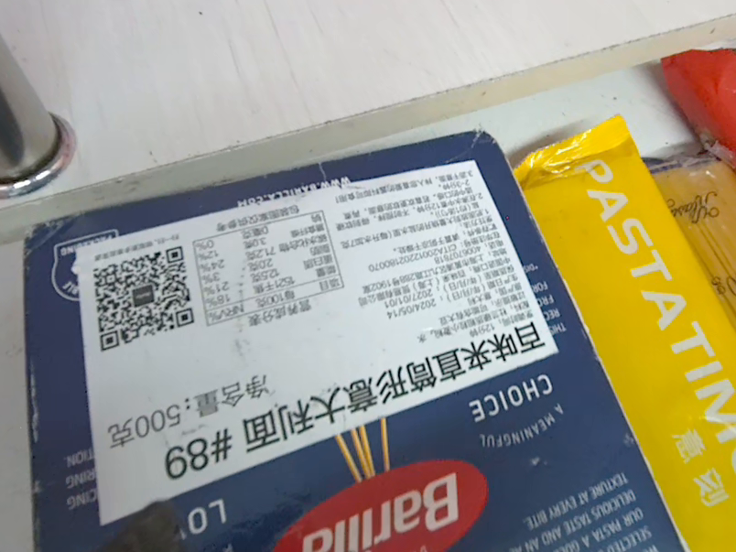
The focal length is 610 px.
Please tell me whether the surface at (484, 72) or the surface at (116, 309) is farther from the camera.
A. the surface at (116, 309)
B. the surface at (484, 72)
B
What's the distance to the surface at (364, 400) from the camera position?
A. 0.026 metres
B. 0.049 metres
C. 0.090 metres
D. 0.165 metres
D
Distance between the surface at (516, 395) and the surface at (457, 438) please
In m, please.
0.020 metres
